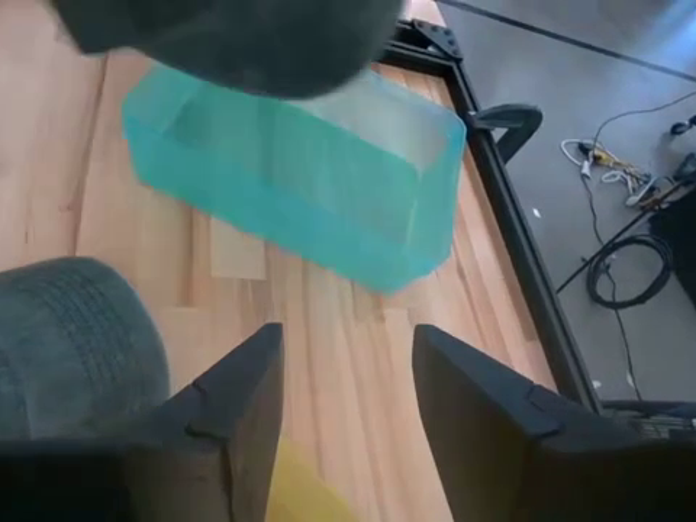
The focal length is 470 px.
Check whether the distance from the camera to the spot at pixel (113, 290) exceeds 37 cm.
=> no
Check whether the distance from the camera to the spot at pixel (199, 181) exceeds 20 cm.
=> yes
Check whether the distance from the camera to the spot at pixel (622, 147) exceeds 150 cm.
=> yes
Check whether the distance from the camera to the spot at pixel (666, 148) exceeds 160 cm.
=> yes
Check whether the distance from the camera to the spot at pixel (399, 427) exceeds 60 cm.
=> no
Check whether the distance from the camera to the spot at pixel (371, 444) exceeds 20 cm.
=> yes
